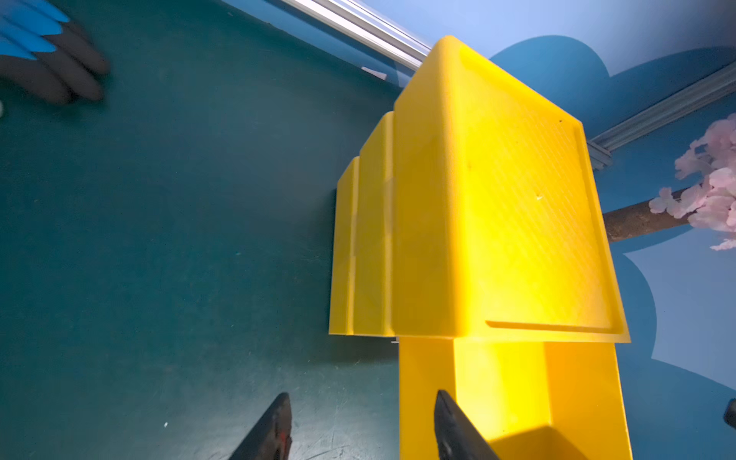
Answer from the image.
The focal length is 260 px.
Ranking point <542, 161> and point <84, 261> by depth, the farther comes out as point <84, 261>.
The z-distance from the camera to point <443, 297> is 149mm.
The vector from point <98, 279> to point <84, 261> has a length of 20mm.
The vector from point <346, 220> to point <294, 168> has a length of 110mm.
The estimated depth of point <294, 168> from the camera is 349mm.
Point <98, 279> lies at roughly 240mm from the camera.
